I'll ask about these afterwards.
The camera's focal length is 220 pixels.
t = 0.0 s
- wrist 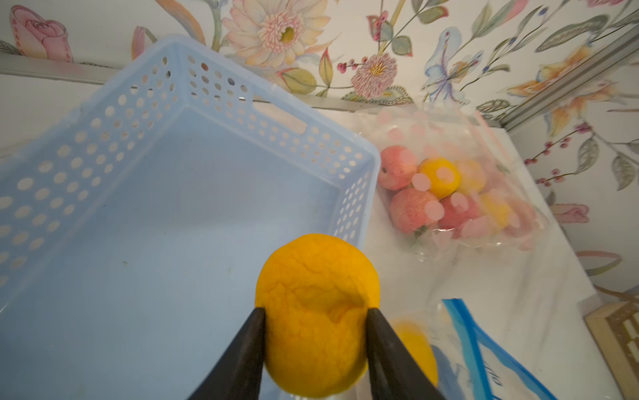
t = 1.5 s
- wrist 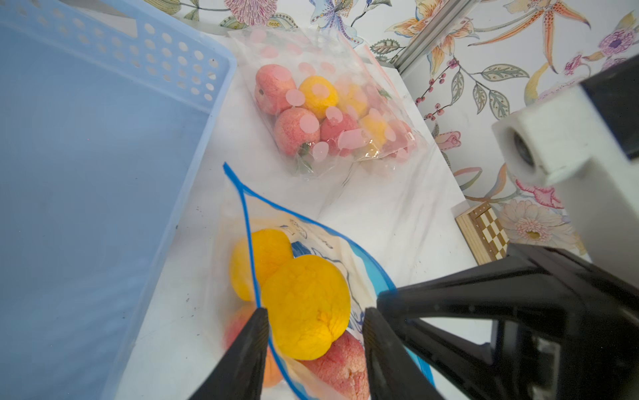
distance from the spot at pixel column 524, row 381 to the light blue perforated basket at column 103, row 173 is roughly 13 in
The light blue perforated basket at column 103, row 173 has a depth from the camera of 8 in.
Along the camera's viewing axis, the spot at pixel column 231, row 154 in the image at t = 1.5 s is 11 in out.
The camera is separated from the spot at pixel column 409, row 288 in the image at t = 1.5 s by 5 in.
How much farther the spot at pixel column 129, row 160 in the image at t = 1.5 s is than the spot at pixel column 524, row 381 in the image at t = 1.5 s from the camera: 5 in.
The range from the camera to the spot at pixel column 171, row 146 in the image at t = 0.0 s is 10 in.
